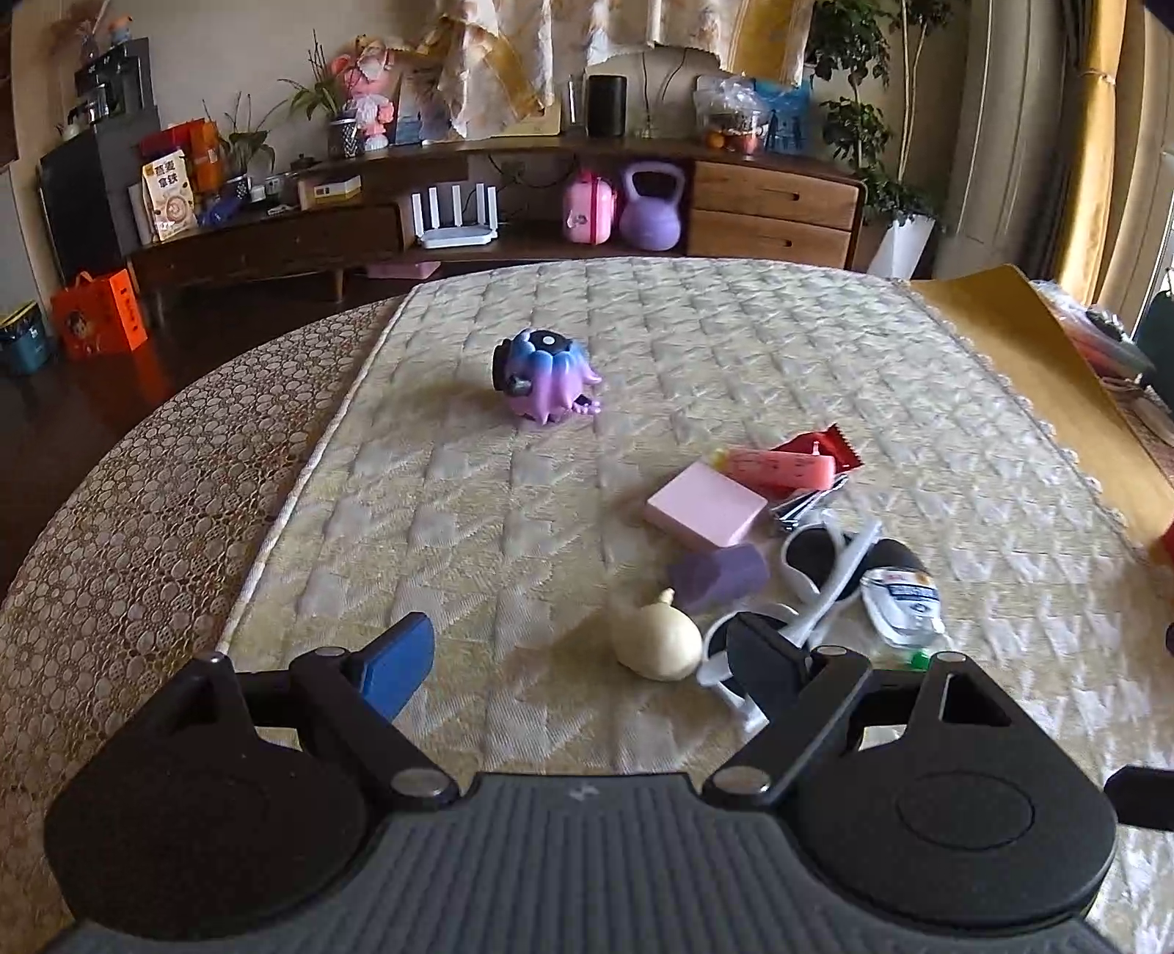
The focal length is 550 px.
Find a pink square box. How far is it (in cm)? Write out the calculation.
Position in the image: (703, 508)
Endpoints: (666, 484), (746, 534)
Size in the image = sqrt((746 - 666)^2 + (534 - 484)^2) = 94 px
True size ≈ 4.4 cm
Depth = focal length * true size / size in the image = 550 * 4.4 / 94 = 25.7 cm
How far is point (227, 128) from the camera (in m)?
1.410
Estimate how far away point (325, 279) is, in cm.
170.7
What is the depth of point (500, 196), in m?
1.657
